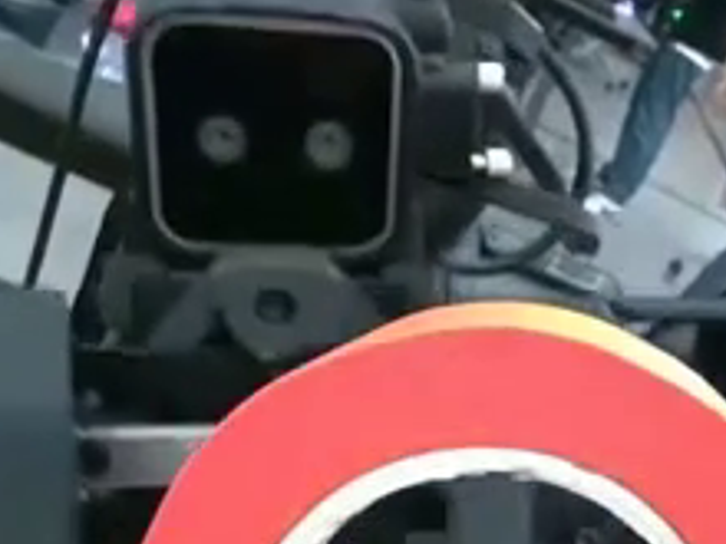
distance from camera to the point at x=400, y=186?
Depth: 20.5 cm.
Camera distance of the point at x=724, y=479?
Somewhere near 8.2 cm.
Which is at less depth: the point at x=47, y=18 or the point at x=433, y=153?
It's the point at x=433, y=153.
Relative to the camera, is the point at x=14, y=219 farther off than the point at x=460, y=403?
Yes.
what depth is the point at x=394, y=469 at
Depth: 8.9 cm.
